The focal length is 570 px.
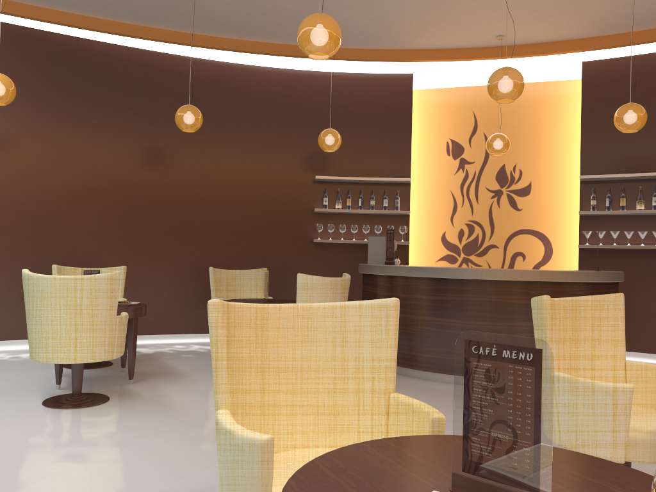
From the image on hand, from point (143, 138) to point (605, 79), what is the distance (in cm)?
598

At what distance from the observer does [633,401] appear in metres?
2.85

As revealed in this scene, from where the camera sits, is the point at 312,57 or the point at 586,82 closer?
the point at 312,57

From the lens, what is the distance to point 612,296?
2.97m

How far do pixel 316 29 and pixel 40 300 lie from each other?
2.70 meters

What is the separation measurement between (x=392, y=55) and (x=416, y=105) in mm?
1279

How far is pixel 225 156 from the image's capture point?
774 centimetres

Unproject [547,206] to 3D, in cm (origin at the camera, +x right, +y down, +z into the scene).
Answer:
(315, -57, 817)

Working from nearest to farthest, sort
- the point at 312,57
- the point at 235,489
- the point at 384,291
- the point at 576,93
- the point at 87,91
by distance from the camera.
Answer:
the point at 235,489 < the point at 312,57 < the point at 384,291 < the point at 87,91 < the point at 576,93

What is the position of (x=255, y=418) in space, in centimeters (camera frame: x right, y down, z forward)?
(-25, 59, 196)

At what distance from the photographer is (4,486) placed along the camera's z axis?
278 centimetres

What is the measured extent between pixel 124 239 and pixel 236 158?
5.99 ft

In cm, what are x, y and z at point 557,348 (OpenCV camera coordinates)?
(116, 52, 288)

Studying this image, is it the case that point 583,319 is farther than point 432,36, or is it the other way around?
point 432,36

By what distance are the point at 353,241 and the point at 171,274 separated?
2473 millimetres

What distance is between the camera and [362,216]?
316 inches

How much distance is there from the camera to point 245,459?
1.54 m

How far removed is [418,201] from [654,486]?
25.9 feet

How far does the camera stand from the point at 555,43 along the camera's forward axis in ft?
23.8

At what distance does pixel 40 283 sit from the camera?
4051mm

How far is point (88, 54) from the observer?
705cm

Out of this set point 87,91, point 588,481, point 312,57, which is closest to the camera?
point 588,481

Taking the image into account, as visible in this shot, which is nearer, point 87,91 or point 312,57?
point 312,57
